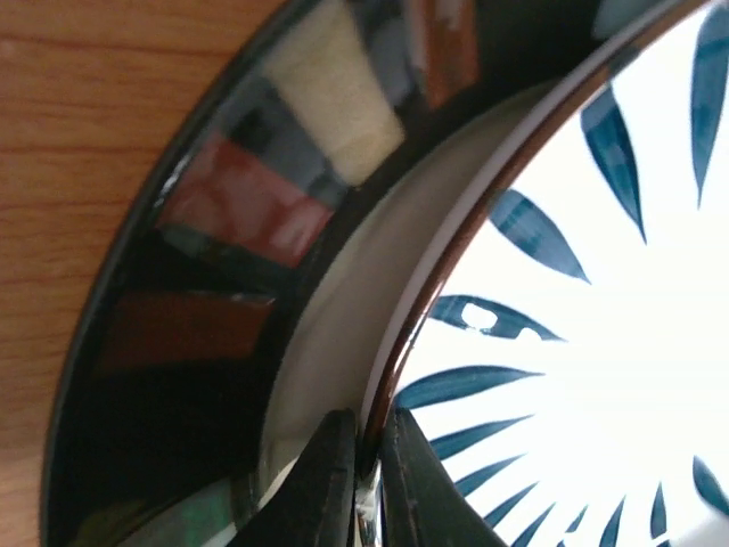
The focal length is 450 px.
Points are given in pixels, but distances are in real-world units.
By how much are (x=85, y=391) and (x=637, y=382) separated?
0.423 feet

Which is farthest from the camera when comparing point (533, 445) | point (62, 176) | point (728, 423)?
point (728, 423)

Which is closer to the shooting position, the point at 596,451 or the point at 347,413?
the point at 347,413

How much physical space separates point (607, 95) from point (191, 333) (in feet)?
0.280

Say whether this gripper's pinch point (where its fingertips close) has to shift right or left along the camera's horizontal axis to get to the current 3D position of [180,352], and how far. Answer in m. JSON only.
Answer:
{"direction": "left", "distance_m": 0.033}

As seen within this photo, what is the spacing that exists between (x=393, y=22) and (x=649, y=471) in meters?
0.146

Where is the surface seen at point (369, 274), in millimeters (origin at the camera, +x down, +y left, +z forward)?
(0, -2, 88)

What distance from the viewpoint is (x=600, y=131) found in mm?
83

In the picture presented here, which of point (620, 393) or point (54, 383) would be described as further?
point (620, 393)

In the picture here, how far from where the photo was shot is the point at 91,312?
7.4 cm

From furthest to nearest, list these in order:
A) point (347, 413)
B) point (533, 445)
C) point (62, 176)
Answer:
point (533, 445) > point (347, 413) > point (62, 176)

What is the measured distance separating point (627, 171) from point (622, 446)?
82 millimetres

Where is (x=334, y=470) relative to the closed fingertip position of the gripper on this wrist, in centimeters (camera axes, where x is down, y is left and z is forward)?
(-0.6, 0.5, -2.9)

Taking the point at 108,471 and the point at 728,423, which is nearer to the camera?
the point at 108,471

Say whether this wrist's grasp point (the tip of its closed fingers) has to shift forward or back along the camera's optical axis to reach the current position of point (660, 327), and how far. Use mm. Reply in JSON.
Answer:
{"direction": "forward", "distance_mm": 18}

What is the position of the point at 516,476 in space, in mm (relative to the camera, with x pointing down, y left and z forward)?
(53, -41, 116)

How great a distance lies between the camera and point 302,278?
0.083 m

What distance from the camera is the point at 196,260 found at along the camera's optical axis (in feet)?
0.245

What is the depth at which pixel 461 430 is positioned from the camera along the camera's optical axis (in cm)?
10.2

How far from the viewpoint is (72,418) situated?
7.7 centimetres

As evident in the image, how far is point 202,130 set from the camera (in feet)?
0.224

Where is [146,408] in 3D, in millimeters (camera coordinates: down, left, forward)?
(24, 39, 80)

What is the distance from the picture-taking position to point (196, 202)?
0.071m

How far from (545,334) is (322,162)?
63 mm

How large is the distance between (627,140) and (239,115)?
7.3cm

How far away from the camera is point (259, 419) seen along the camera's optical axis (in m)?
0.089

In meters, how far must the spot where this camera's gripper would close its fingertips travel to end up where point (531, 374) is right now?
0.041
